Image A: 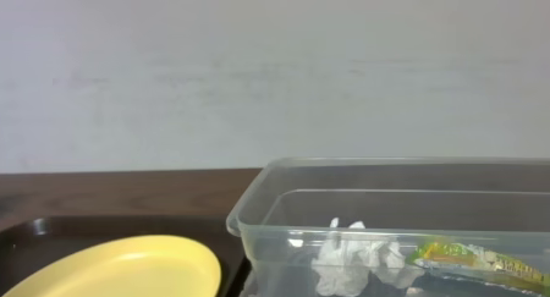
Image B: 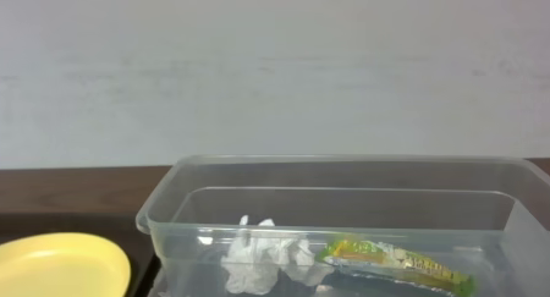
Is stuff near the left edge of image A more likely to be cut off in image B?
Yes.
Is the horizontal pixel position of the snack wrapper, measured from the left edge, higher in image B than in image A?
No.
